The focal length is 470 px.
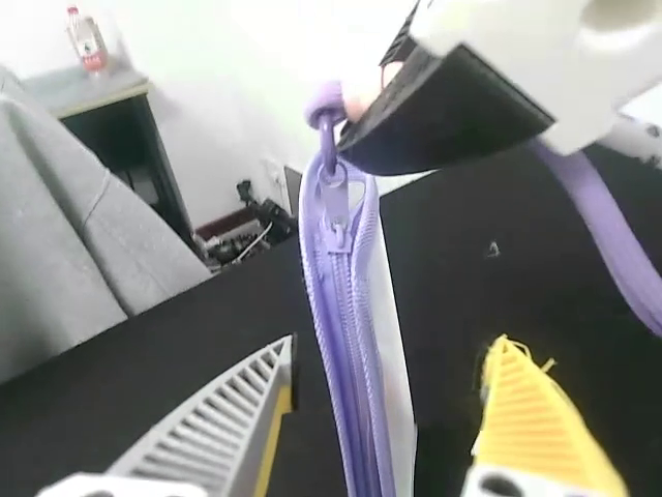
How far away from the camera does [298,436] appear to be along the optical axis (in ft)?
1.133

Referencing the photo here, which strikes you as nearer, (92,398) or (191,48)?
(92,398)

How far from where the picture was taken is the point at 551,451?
0.085 metres

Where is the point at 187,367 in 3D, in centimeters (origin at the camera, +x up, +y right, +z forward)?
(-11.0, -11.7, 41.9)

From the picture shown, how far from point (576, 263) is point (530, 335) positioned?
106 mm

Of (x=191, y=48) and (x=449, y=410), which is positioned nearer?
(x=449, y=410)

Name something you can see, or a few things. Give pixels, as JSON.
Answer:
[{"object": "purple zipper", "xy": [347, 343]}, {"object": "slider", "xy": [333, 181]}]

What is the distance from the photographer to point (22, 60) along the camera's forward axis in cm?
130.1

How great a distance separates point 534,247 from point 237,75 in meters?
1.115

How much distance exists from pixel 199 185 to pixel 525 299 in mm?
1383

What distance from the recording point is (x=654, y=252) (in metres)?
0.437

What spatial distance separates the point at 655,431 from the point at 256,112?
49.74 inches

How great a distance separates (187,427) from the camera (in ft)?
0.294

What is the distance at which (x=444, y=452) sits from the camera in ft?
1.047

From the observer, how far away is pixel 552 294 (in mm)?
418

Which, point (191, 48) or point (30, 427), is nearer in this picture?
point (30, 427)

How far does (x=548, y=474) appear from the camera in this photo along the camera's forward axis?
80 mm

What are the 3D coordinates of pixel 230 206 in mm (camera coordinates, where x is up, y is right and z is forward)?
(129, -323, 1694)
